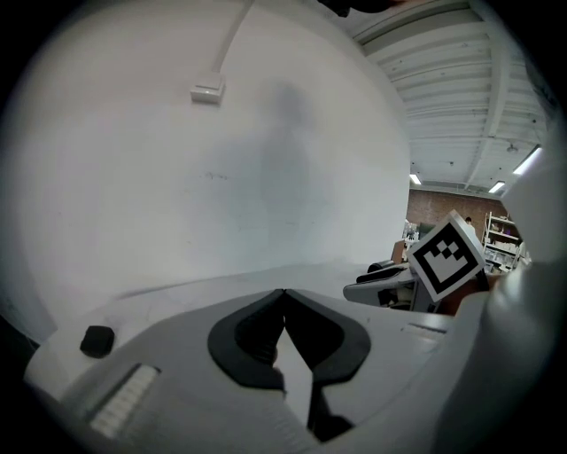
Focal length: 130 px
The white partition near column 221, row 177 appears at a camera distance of 13.9 inches.
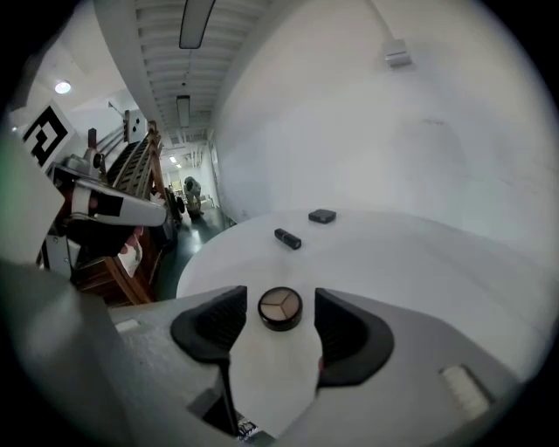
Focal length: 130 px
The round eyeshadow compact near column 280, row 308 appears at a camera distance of 4.8 inches.
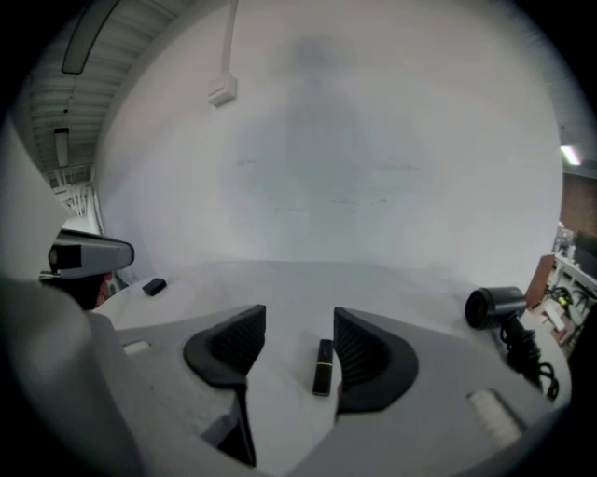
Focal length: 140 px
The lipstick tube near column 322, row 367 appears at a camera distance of 5.5 inches.
